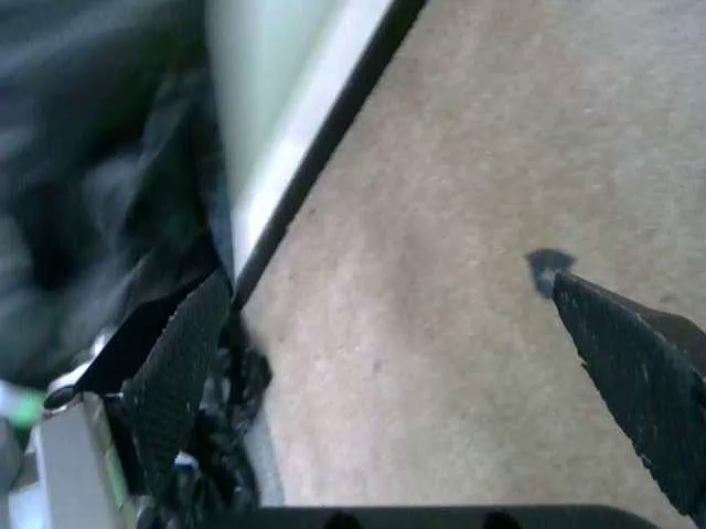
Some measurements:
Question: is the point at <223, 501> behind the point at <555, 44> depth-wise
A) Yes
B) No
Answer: A) Yes

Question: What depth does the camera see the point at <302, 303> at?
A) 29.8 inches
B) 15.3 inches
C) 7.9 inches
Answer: A) 29.8 inches

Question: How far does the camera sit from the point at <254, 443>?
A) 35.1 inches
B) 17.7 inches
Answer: A) 35.1 inches

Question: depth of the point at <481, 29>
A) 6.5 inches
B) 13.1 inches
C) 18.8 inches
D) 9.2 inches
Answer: C) 18.8 inches

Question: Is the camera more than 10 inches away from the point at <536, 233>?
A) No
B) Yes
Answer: B) Yes

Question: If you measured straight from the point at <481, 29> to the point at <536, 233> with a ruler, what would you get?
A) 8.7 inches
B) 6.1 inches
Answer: A) 8.7 inches

